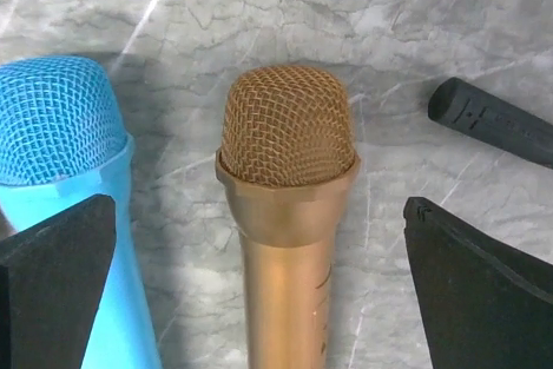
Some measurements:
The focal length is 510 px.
Question: Gripper yanks the hammer @ [467, 110] sideways, camera view: which way does it go, right or left?
Answer: Left

Question: Nudge the blue microphone @ [53, 142] a little leftward in the picture: are the hammer @ [467, 110] and the blue microphone @ [53, 142] then closer together or further apart?
Answer: Further apart

Question: Scanning the gripper right-to-left across the camera view, does it line up with the blue microphone @ [53, 142] before or after crossing where it is now?
Answer: After

